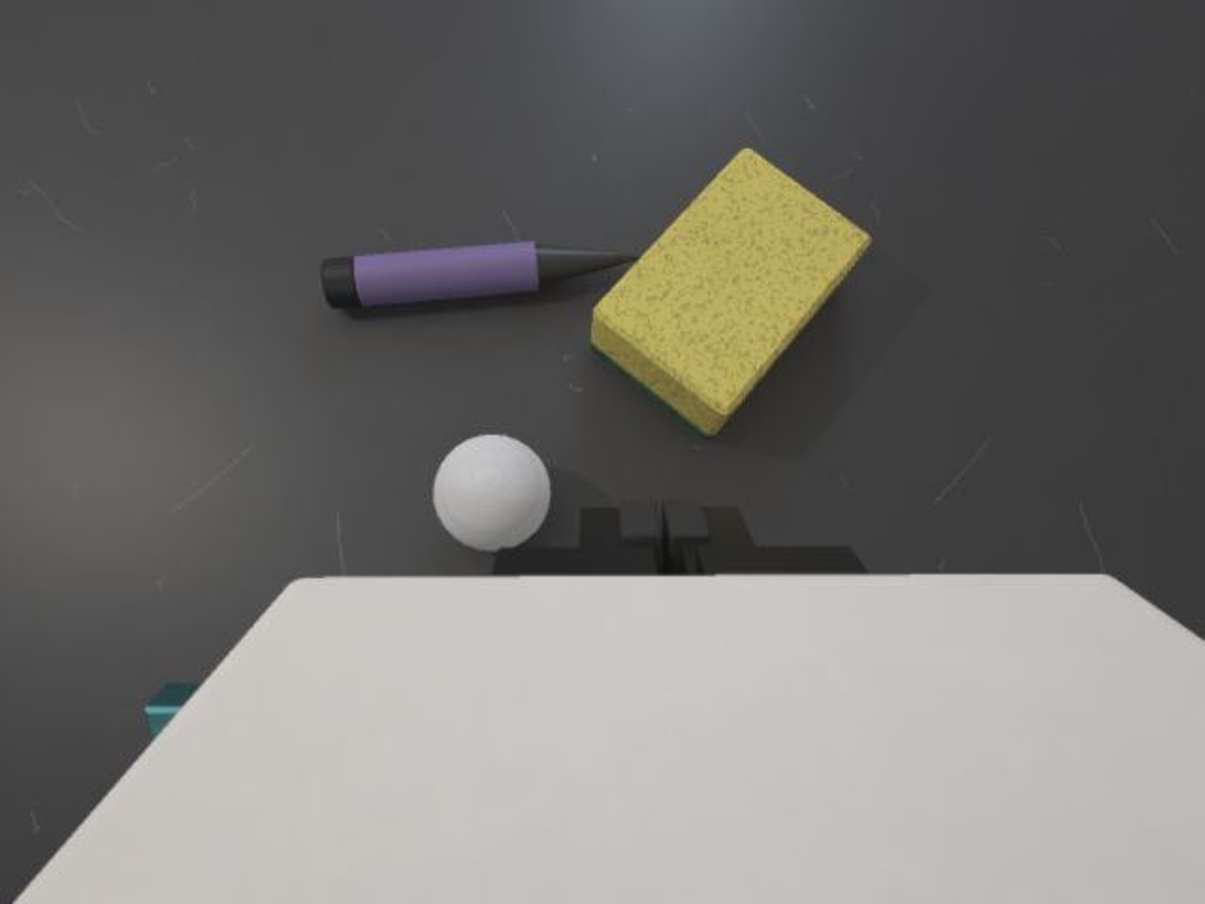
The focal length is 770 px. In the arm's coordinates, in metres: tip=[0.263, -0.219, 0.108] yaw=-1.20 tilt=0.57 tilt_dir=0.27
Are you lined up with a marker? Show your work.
Marker: pixel (458, 272)
Going straight down, the gripper lands at: (607, 610)
Gap right in the image: about -0.057 m
Gap up in the image: about 0.124 m
Image right, in the arm's axes = (cos(yaw), sin(yaw)) = (cos(-1.20), sin(-1.20)) = (0.362, -0.932)
Image up, in the arm's axes = (-sin(yaw), cos(yaw)) = (0.932, 0.362)
Move = gap right * image right + gap up * image up = -0.057 * (0.362, -0.932) + 0.124 * (0.932, 0.362) = (0.095, 0.098) m
Target = tip + move = (0.263, -0.219) + (0.095, 0.098) = (0.358, -0.121) m
Distance to move = sqrt(0.095^2 + 0.098^2) = 0.136 m
Lined up (within 0.02 m)? 0.136 >= 0.02, so no
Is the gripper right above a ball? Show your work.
Ball: pixel (492, 492)
Going straight down, the gripper lands at: (607, 610)
Gap right in the image: about -0.039 m
Gap up in the image: about 0.035 m
Image right, in the arm's axes = (cos(yaw), sin(yaw)) = (cos(-1.20), sin(-1.20)) = (0.362, -0.932)
Image up, in the arm's axes = (-sin(yaw), cos(yaw)) = (0.932, 0.362)
Move = gap right * image right + gap up * image up = -0.039 * (0.362, -0.932) + 0.035 * (0.932, 0.362) = (0.019, 0.049) m
Target = tip + move = (0.263, -0.219) + (0.019, 0.049) = (0.282, -0.170) m
Distance to move = sqrt(0.019^2 + 0.049^2) = 0.053 m
Lined up (within 0.02 m)? 0.053 >= 0.02, so no
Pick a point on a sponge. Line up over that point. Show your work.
Sponge: pixel (725, 292)
Going straight down, the gripper lands at: (607, 610)
Gap right in the image: about 0.041 m
Gap up in the image: about 0.111 m
Image right, in the arm's axes = (cos(yaw), sin(yaw)) = (cos(-1.20), sin(-1.20)) = (0.362, -0.932)
Image up, in the arm's axes = (-sin(yaw), cos(yaw)) = (0.932, 0.362)
Move = gap right * image right + gap up * image up = 0.041 * (0.362, -0.932) + 0.111 * (0.932, 0.362) = (0.118, 0.002) m
Target = tip + move = (0.263, -0.219) + (0.118, 0.002) = (0.381, -0.217) m
Distance to move = sqrt(0.118^2 + 0.002^2) = 0.118 m
Lined up already (within 0.02 m)? 0.118 >= 0.02, so no
